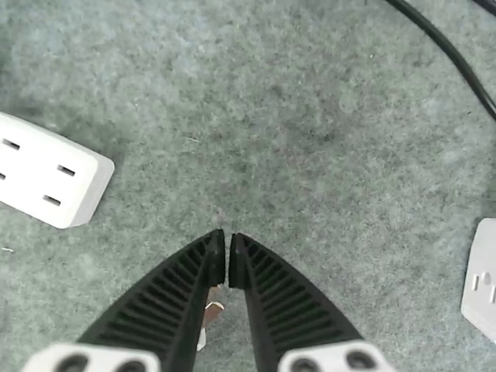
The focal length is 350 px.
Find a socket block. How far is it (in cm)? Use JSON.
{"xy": [46, 182], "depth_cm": 13.1}
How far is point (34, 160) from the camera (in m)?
0.131
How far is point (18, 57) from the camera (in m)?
0.146
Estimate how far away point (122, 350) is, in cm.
7.4
